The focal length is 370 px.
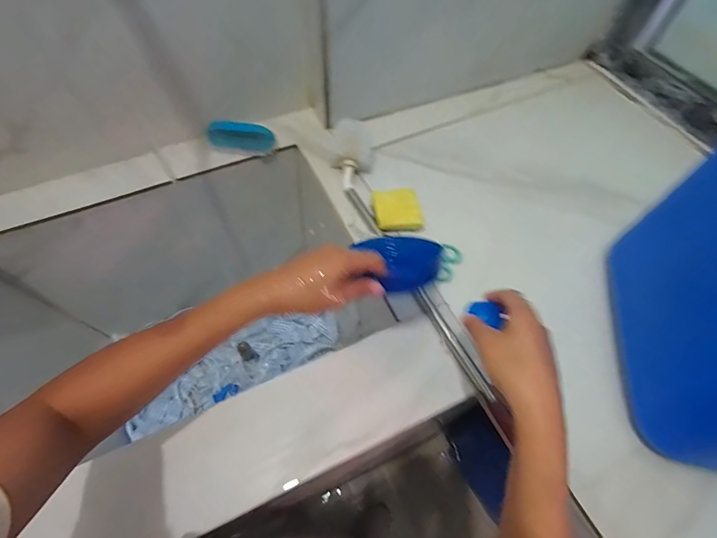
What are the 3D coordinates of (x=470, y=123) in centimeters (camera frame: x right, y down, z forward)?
(21.7, -28.2, 75.2)

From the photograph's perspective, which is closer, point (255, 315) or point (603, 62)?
point (255, 315)

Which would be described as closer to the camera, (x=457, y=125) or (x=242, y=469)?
(x=242, y=469)

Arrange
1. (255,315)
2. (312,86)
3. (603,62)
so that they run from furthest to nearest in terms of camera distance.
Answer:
(603,62), (312,86), (255,315)

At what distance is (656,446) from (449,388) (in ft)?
0.80

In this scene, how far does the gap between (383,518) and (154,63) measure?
4.117 ft

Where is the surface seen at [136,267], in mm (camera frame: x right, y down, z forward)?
(-453, -2, 745)

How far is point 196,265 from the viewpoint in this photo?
2.651 feet

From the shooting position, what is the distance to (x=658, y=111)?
745mm

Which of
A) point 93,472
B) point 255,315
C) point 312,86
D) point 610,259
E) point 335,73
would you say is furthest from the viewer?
point 312,86

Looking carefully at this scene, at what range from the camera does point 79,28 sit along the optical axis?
468 mm

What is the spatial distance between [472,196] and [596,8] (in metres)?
0.45

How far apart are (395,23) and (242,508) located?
0.73 metres

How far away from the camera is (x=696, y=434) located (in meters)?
0.41

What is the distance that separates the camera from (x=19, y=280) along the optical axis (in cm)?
64.1

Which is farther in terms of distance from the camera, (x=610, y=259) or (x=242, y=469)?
(x=610, y=259)

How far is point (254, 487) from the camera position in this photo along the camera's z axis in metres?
0.42

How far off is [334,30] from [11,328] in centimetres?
69.9

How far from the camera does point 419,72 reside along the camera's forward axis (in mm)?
720

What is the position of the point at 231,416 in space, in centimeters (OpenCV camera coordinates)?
(-16.0, 18.6, 45.7)

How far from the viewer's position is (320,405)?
1.541 feet

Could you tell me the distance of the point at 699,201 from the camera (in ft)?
1.42

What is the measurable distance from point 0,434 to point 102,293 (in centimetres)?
56.0
